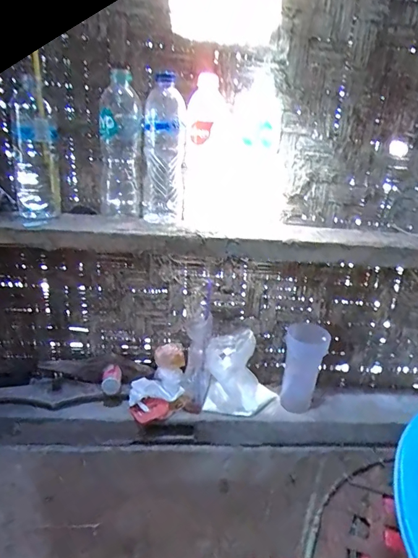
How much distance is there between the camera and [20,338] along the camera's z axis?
2.592ft

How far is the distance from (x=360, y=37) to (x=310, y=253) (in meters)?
0.327

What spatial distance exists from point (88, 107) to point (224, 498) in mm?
772

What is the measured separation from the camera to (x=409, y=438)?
0.425m

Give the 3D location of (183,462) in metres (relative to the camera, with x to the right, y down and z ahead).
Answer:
(-0.049, 0.356, 0.793)

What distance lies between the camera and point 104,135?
0.578m

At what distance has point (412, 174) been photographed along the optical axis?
0.690 m

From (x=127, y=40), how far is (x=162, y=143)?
0.475 ft

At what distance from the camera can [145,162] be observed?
0.638m

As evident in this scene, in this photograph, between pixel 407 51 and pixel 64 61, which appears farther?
pixel 407 51

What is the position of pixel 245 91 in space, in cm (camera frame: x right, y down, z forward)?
(5.7, -29.3, 63.6)

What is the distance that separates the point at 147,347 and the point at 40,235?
31.9 centimetres

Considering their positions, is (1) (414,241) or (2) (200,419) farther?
(2) (200,419)

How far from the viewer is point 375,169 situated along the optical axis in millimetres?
688

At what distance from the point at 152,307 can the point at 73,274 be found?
15.8 centimetres

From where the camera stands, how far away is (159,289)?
2.545ft

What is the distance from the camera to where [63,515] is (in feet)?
2.646

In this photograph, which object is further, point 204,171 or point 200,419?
point 200,419

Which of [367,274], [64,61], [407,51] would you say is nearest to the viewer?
[64,61]

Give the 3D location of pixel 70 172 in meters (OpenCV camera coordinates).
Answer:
(-0.223, -0.170, 0.654)

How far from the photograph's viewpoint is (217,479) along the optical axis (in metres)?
0.817

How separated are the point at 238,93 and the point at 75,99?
245 mm

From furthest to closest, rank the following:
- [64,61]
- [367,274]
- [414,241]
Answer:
[367,274] → [414,241] → [64,61]
